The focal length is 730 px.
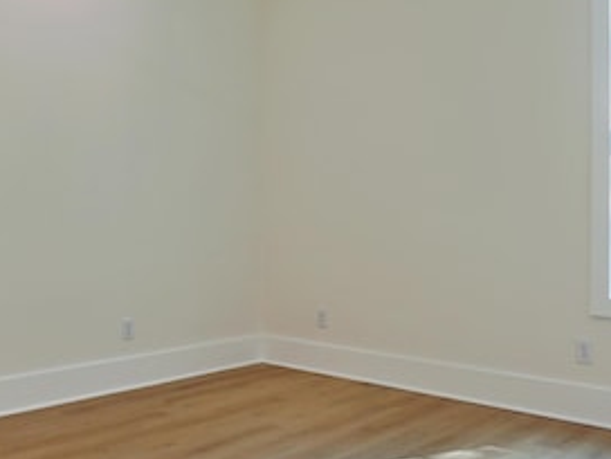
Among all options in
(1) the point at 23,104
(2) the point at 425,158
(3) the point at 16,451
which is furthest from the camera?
(2) the point at 425,158

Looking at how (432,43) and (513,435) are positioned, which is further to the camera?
(432,43)

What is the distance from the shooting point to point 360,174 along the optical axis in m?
4.55

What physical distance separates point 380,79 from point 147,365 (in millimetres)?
2191

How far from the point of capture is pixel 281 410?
12.5 feet

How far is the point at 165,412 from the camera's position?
3692 millimetres

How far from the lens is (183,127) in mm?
4474

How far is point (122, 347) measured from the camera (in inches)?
164

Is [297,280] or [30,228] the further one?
[297,280]

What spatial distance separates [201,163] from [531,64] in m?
2.03

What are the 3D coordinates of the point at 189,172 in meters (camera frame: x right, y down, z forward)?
(-0.73, -0.36, 4.53)

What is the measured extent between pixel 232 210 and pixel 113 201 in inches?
38.3

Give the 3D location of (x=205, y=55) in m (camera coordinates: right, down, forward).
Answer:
(-0.65, -1.12, 4.60)

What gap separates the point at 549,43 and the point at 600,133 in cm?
53

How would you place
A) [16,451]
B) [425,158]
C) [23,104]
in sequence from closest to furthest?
1. [16,451]
2. [23,104]
3. [425,158]

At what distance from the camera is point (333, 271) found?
4.69m

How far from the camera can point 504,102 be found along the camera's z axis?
13.0 ft

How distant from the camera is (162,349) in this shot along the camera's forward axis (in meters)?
4.39

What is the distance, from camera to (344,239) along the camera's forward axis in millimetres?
4638

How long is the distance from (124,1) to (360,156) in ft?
5.56

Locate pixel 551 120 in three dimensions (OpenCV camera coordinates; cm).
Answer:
(124, -56, 381)

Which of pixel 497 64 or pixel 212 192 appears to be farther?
pixel 212 192

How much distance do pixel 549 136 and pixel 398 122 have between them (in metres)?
0.89
